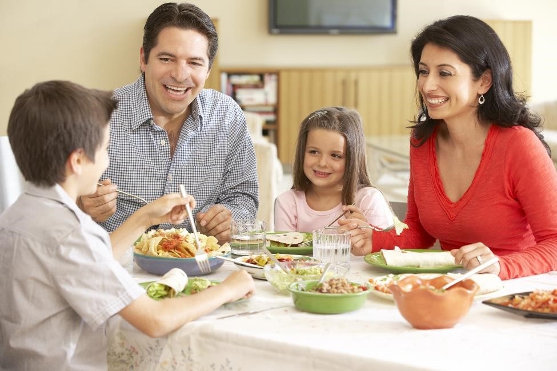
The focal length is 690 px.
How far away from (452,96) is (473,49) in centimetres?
14

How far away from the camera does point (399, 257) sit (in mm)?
1692

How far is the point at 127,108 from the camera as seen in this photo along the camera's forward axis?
2303 mm

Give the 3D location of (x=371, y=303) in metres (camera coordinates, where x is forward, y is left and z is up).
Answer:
(1.44, -0.19, -0.25)

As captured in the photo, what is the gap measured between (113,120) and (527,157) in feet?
4.26

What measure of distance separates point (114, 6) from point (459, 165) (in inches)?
291

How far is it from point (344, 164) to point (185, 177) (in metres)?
0.55

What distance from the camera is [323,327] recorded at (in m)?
1.27

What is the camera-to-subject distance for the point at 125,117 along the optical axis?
230 centimetres

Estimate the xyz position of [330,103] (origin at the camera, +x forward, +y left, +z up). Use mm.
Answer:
(8562, -643, 1021)

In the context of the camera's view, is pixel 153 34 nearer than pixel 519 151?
No

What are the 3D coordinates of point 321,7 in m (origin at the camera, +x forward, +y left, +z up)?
(8.41, -0.52, 2.16)

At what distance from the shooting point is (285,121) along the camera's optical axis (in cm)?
856

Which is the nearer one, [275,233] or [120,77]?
[275,233]

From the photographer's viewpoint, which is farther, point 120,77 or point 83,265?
point 120,77

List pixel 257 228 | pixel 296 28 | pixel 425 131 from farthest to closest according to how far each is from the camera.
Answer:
1. pixel 296 28
2. pixel 425 131
3. pixel 257 228

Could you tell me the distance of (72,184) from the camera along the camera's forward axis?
138 cm

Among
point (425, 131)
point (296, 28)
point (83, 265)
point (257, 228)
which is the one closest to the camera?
point (83, 265)

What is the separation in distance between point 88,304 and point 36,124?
36 cm

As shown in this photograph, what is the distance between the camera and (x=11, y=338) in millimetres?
1316

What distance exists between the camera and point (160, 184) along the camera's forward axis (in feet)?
7.57

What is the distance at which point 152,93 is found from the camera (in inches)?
90.0

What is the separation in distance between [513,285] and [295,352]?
65 cm
